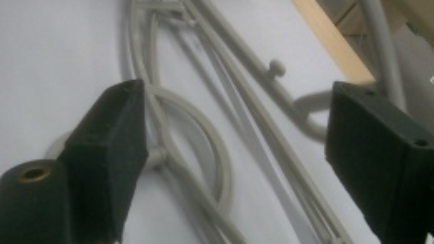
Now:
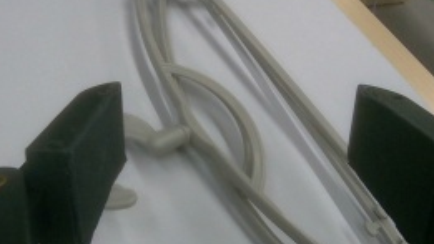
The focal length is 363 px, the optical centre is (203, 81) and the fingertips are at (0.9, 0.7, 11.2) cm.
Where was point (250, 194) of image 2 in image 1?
[216, 218]
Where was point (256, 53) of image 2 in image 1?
[238, 83]
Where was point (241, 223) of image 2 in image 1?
out of view
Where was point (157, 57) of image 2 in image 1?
[143, 78]
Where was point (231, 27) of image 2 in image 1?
[218, 54]
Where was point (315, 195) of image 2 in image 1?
[276, 222]
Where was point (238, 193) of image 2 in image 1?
[206, 216]
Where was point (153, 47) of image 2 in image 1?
[141, 68]
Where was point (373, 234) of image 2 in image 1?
out of view
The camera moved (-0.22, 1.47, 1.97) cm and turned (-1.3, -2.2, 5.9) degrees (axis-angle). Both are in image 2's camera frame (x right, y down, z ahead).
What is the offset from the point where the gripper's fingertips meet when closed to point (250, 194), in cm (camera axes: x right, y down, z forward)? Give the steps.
In image 1: (216, 218)
Lens distortion: small
Without the rotation = (216, 218) rotated by (1.3, 2.2, -5.9) degrees = (243, 206)
Shift in y = 206 − 194 = 12 px
Pixels from centre = 206 − 81 = 125 px
Depth = (focal length × move down − pixels from centre × move ahead) ÷ shift = (363 × 1.47 − 125 × 1.97) ÷ 12 = (533.61 − 246.25) ÷ 12 = 287.36 ÷ 12 = 23.9 cm
Right of the camera = (x − centre x) × depth ÷ focal length = (250 − 203) × 23.9 ÷ 363 = 3.1 cm
Down from the camera = (y − centre y) × depth ÷ focal length = (194 − 81) × 23.9 ÷ 363 = 7.4 cm
Offset = (right, down, depth) − fingertips = (3.1, 7.4, 23.9) − (0.9, 0.7, 11.2) = (2.2, 6.7, 12.7) cm
Would closing now pinch that exact spot? no
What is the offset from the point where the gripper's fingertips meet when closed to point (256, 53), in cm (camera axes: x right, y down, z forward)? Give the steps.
In image 1: (238, 83)
Lens distortion: small
Without the rotation = (238, 83) rotated by (1.3, 2.2, -5.9) degrees = (252, 70)
Shift in y = 70 − 53 = 17 px
Pixels from centre = 70 − 81 = -11 px
Depth = (focal length × move down − pixels from centre × move ahead) ÷ shift = (363 × 1.47 − (-11) × 1.97) ÷ 17 = (533.61 − (-21.67)) ÷ 17 = 555.28 ÷ 17 = 32.7 cm
Right of the camera = (x − centre x) × depth ÷ focal length = (256 − 203) × 32.7 ÷ 363 = 4.8 cm
Down from the camera = (y − centre y) × depth ÷ focal length = (53 − 81) × 32.7 ÷ 363 = -2.5 cm
Offset = (right, down, depth) − fingertips = (4.8, -2.5, 32.7) − (0.9, 0.7, 11.2) = (3.9, -3.2, 21.5) cm
Would closing now pinch that exact spot? no
